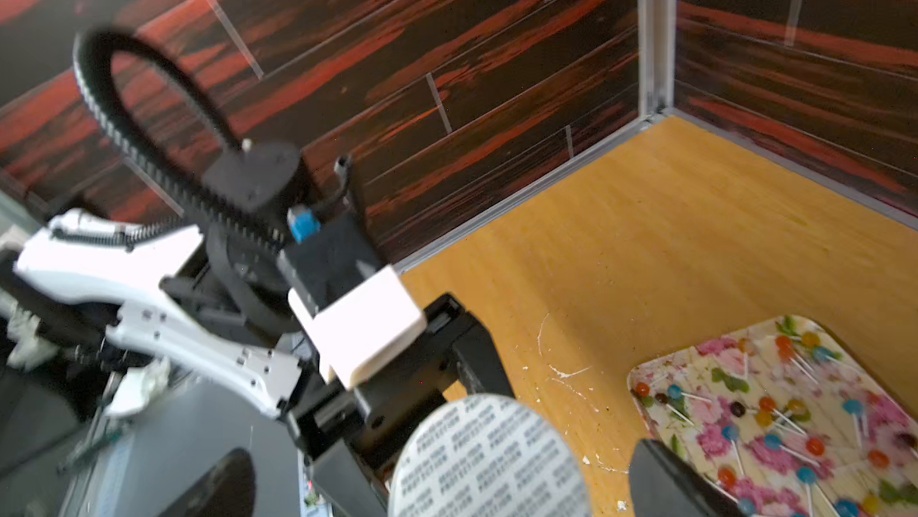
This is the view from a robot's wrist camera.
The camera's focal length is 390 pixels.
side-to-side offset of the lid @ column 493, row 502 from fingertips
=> Should be 1.4 cm to the right.
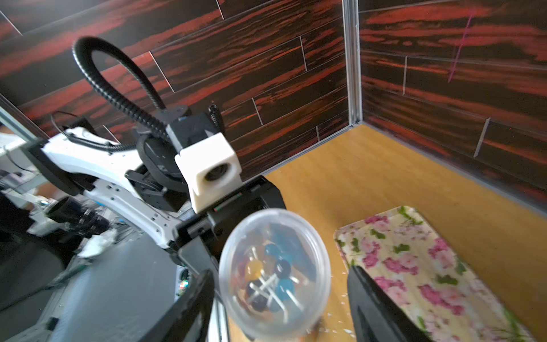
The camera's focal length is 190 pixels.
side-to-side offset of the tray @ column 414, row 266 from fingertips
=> Should be 28.7 cm to the right.
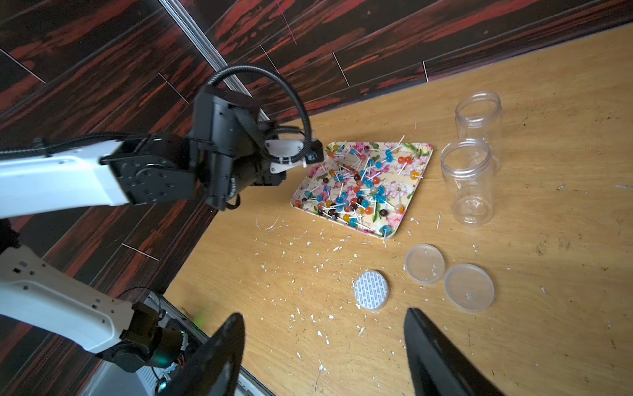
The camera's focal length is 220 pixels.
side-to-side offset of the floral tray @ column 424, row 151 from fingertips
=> Should be 20.8 cm to the right.
